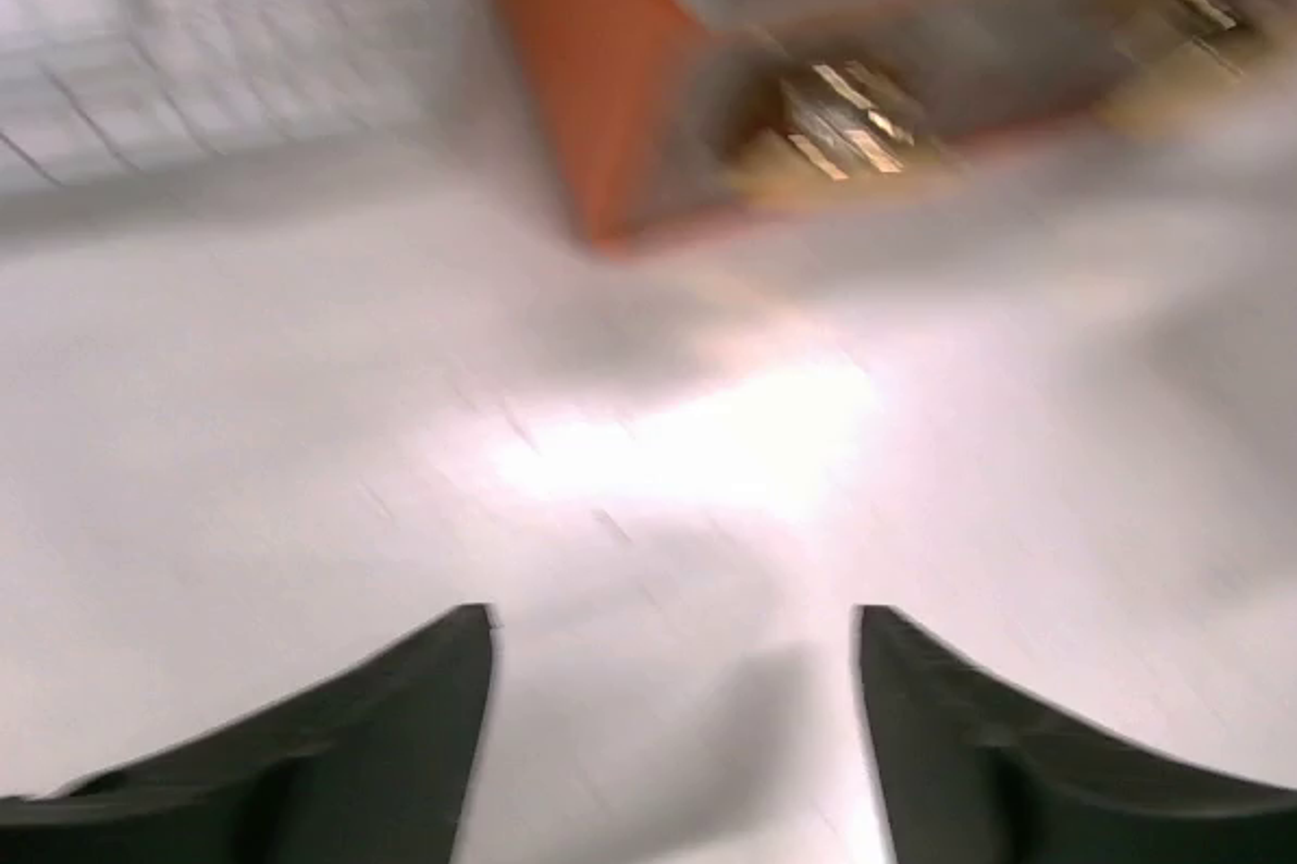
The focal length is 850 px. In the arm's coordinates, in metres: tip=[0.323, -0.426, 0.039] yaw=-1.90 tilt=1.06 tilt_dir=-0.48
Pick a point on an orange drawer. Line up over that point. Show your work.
Orange drawer: pixel (656, 107)
Going straight down, the gripper lands at: (645, 627)
Error right in the picture ≈ -0.010 m
Error up in the picture ≈ 0.075 m
Picture right, in the arm's axes = (cos(yaw), sin(yaw)) = (cos(-1.90), sin(-1.90)) = (-0.323, -0.946)
Picture up, in the arm's axes = (-sin(yaw), cos(yaw)) = (0.946, -0.323)
Move = error right × picture right + error up × picture up = -0.010 × (-0.323, -0.946) + 0.075 × (0.946, -0.323) = (0.074, -0.015) m
Goal = tip + move = (0.323, -0.426) + (0.074, -0.015) = (0.397, -0.441) m
Length of the move = √(0.074² + (-0.015)²) = 0.076 m
Lined up already (within 0.02 m)? 0.076 ≥ 0.02, so no
